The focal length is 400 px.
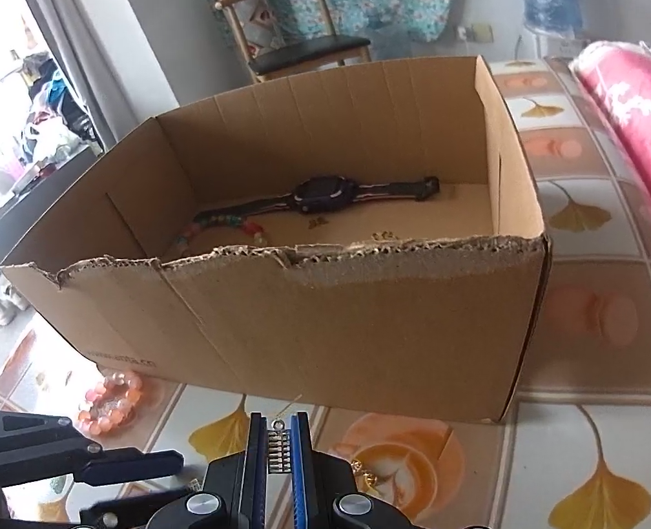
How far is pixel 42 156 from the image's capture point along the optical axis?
4.181 feet

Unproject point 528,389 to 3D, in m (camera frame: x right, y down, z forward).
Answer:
(0.106, 0.059, 0.178)

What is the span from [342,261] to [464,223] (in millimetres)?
192

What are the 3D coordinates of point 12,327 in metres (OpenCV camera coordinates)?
(-1.316, 0.211, 1.287)

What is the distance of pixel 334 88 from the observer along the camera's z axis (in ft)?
0.981

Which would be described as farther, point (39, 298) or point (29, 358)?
point (29, 358)

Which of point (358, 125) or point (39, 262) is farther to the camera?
point (358, 125)

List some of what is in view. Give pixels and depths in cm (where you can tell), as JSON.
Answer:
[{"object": "ginkgo-leaf patterned cloth", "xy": [597, 500], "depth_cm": 12.3}, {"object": "dark watch", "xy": [325, 194], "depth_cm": 33.0}, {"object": "chair", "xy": [308, 52], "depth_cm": 123.2}, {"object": "cardboard box", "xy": [338, 326], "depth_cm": 14.6}, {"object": "coloured bead string", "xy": [222, 229]}]

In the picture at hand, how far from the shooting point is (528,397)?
175mm

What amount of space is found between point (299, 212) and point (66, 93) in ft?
6.083

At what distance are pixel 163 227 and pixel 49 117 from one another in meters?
1.695

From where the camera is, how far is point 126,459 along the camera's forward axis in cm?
16.6

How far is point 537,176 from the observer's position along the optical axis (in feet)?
0.989

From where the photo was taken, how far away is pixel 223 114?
337 millimetres

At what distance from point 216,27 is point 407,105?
1917 millimetres

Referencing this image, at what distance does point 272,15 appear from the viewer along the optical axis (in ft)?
5.262

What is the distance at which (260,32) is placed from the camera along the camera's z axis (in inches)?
62.75
